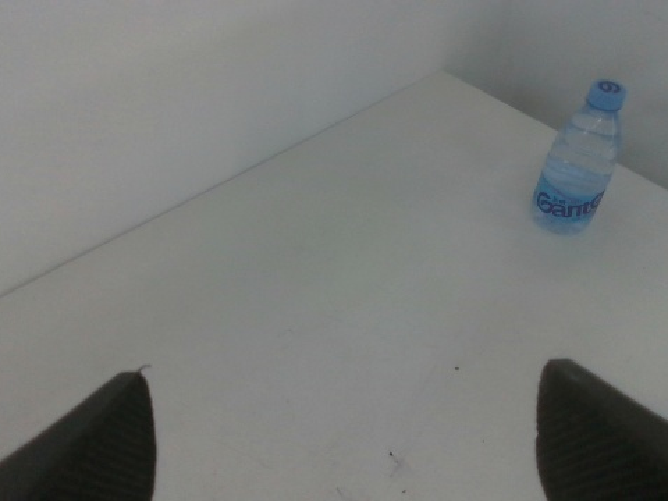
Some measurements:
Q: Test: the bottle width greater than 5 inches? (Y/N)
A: N
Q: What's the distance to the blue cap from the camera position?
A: approx. 21.8 inches
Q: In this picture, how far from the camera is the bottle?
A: approx. 23.5 inches
